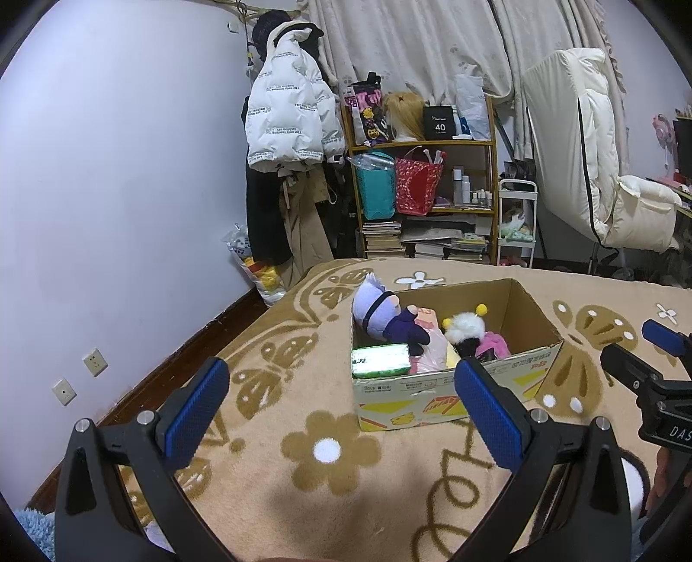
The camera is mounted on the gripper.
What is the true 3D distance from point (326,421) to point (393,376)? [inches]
Roughly 5.5 in.
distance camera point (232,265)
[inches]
I'd estimate 51.4 in.
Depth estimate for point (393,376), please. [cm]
Looks like 23.0 cm.
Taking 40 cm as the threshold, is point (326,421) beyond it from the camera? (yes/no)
no
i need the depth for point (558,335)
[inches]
Roughly 8.9 in from the viewpoint.
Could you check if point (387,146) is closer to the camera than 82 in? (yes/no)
yes
